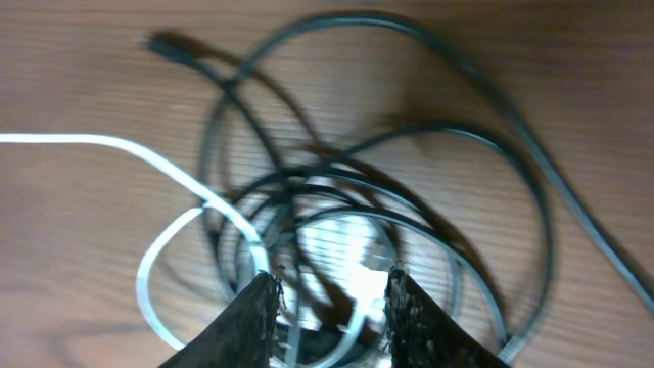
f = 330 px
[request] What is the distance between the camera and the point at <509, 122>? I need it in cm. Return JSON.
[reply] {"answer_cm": 13.2}
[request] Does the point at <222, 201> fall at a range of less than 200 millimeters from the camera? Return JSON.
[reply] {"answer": true}
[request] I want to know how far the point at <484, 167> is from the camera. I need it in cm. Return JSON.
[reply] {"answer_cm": 13.8}
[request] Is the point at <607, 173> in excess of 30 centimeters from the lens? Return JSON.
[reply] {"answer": false}
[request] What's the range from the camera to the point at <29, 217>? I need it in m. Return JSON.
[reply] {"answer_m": 0.200}
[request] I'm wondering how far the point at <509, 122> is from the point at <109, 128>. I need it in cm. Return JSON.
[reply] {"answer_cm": 19.1}
